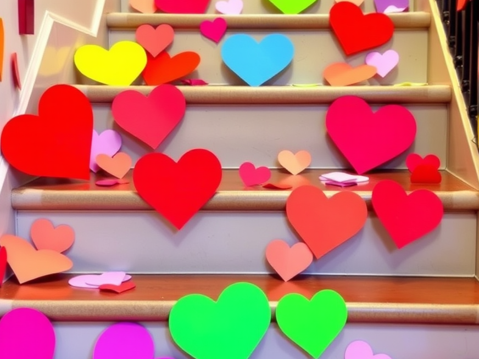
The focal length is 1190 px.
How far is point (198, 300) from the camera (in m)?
2.327
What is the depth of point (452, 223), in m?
2.521
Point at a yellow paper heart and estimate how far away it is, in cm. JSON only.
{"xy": [111, 63], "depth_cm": 301.9}
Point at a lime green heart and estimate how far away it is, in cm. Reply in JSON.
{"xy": [222, 326], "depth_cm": 231.8}
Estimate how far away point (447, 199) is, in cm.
250.1
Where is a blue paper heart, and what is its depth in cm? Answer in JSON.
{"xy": [257, 56], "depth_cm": 303.3}
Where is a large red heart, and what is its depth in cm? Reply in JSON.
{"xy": [51, 135], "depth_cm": 262.1}
